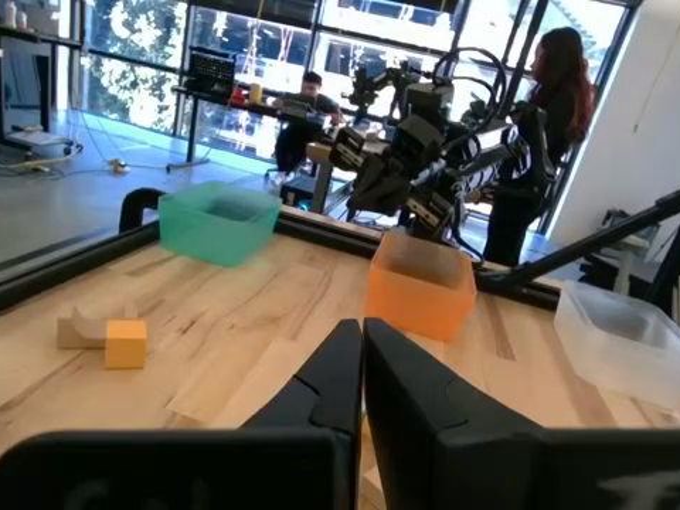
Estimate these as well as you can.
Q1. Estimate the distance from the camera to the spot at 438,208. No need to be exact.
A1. 23 inches

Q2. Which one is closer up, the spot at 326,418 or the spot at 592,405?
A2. The spot at 326,418

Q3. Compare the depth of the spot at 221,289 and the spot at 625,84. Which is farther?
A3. The spot at 625,84

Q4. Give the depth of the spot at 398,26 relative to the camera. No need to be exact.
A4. 176 inches

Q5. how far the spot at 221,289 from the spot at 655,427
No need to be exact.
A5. 19 inches

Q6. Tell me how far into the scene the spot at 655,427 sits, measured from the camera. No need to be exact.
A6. 19 inches

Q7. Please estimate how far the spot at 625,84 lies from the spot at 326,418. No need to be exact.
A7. 198 inches

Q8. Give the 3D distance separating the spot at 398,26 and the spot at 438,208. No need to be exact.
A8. 176 inches

